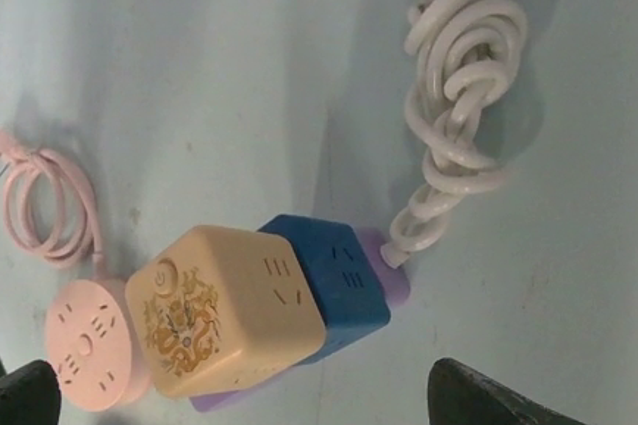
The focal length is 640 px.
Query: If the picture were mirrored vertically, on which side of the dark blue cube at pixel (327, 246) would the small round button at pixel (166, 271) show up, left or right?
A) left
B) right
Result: A) left
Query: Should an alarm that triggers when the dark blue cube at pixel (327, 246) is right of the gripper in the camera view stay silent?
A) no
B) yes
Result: A) no
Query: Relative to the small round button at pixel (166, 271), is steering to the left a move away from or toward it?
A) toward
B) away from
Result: A) toward
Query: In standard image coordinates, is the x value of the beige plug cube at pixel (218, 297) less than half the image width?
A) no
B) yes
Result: B) yes
